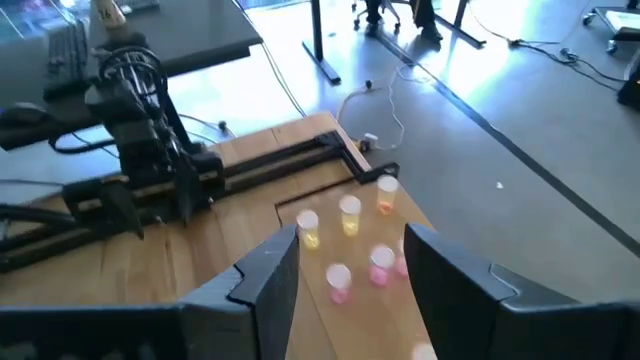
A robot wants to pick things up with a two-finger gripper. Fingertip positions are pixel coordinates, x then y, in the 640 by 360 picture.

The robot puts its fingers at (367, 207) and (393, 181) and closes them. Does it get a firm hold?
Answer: Yes

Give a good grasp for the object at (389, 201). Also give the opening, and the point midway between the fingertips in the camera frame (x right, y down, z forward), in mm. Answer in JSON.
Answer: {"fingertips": [[369, 195], [402, 199]], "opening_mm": 47, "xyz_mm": [84, 25, 461]}

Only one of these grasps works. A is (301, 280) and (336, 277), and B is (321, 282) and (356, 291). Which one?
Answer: B

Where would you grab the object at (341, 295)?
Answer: [[319, 287], [358, 285]]

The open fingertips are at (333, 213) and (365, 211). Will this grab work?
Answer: Yes

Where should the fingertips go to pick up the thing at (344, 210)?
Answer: [[332, 217], [368, 217]]

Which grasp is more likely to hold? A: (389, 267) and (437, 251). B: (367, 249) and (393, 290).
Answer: B

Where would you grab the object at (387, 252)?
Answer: [[360, 264], [400, 272]]

